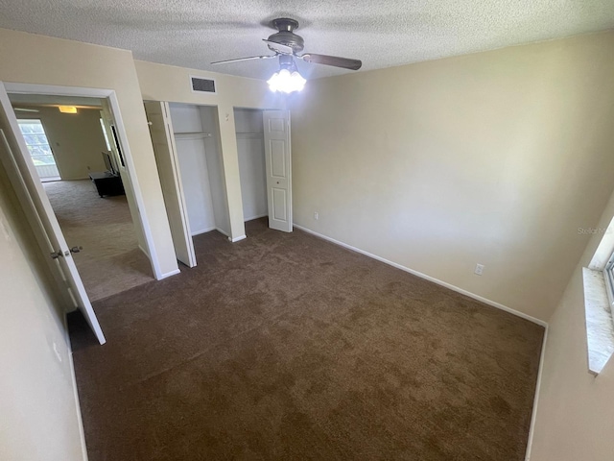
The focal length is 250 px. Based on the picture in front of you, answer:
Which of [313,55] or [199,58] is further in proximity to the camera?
[199,58]

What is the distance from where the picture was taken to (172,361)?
82.4 inches

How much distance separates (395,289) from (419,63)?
2.50 m

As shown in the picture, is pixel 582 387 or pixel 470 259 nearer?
pixel 582 387

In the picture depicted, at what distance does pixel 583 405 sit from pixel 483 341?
1371 millimetres

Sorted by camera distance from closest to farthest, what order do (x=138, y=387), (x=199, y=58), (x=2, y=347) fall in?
(x=2, y=347) → (x=138, y=387) → (x=199, y=58)

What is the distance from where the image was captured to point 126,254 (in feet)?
12.6

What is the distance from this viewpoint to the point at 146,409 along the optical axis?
174cm

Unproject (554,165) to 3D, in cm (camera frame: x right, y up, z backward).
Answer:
(209, 55, -213)

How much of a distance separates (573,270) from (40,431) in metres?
3.62

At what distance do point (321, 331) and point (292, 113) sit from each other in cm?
337

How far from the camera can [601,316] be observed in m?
1.31

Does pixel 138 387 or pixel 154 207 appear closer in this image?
pixel 138 387

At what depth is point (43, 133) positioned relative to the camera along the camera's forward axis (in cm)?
834

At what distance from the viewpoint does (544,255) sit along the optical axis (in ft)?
7.65

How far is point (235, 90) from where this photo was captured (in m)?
3.59

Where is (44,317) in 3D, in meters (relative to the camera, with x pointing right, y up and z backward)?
(-1.75, -0.58, -1.68)

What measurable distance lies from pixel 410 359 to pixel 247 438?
4.51ft

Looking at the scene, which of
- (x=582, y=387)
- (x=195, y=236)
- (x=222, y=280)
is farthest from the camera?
(x=195, y=236)

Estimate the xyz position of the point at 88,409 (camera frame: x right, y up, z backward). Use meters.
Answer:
(-1.50, -1.23, -1.73)

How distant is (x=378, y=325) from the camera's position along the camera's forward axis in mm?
2492

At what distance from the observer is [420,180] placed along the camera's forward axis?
117 inches

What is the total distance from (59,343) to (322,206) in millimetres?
3385
